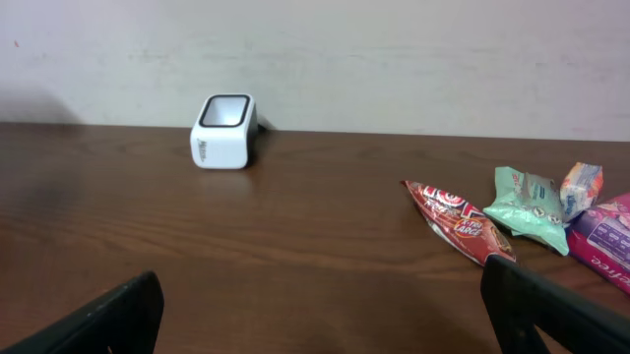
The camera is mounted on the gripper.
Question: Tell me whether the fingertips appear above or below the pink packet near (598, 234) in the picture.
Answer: below

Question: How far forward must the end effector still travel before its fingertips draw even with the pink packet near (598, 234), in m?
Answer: about 0.178 m

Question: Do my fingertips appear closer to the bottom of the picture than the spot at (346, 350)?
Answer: no

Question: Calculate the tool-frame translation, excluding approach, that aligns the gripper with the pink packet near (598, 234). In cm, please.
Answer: right by 26.8 cm and down by 10.3 cm

